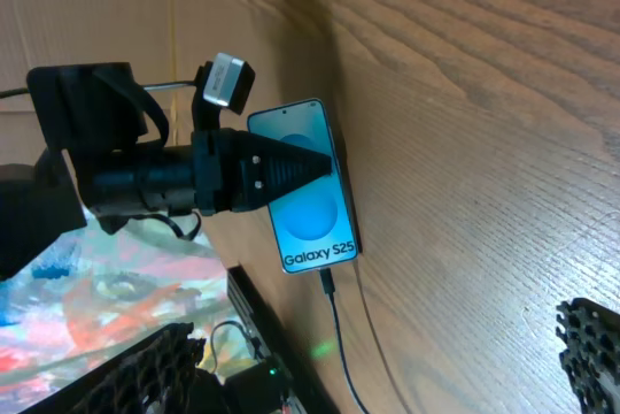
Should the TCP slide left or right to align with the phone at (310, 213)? left
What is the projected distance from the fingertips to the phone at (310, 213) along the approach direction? 8.8 in
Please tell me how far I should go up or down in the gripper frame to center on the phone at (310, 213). down 2.8 in
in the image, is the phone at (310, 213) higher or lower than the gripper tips higher
